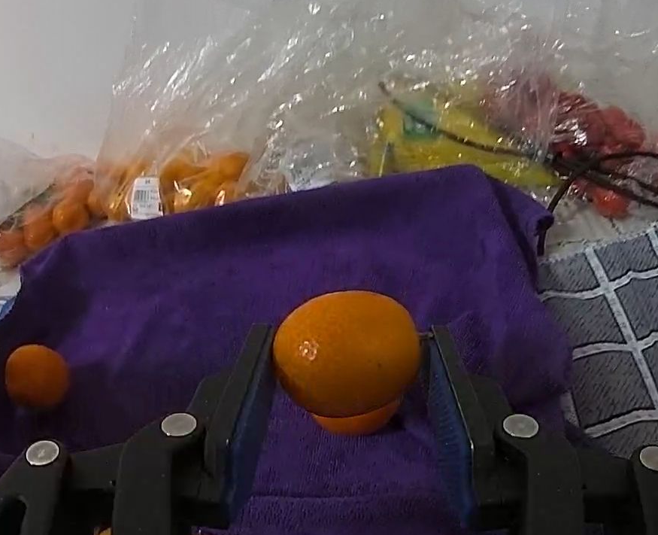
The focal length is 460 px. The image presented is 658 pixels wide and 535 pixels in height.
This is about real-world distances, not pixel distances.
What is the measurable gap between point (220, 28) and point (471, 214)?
25.1 cm

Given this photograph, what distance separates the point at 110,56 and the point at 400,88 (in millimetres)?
307

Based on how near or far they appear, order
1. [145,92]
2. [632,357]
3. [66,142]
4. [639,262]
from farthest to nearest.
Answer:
[66,142], [145,92], [639,262], [632,357]

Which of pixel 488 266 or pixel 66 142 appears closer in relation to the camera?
pixel 488 266

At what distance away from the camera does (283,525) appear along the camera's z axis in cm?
14.0

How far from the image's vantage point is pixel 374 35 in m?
0.29

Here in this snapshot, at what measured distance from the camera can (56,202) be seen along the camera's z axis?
16.81 inches

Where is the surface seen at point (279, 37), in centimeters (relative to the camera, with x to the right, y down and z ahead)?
(-4.1, -18.2, 33.5)

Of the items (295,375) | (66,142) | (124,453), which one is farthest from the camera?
(66,142)

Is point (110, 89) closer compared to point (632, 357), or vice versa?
point (632, 357)

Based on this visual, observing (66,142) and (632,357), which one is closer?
(632,357)

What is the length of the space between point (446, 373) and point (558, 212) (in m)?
0.21

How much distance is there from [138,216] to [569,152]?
35.0 cm

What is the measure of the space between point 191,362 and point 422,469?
0.14 m

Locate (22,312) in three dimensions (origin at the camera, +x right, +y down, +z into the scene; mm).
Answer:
(-216, 37, 274)

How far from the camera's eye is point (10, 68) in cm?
41.6

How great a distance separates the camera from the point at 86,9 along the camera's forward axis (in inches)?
14.61

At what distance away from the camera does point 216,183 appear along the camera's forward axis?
36.5 cm

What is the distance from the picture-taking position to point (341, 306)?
11.7cm

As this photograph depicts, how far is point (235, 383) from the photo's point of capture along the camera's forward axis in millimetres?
95

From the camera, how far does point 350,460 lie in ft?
0.59

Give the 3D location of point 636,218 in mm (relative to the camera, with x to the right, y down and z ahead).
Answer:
(183, -25, 232)

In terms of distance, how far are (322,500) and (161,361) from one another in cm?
15.1
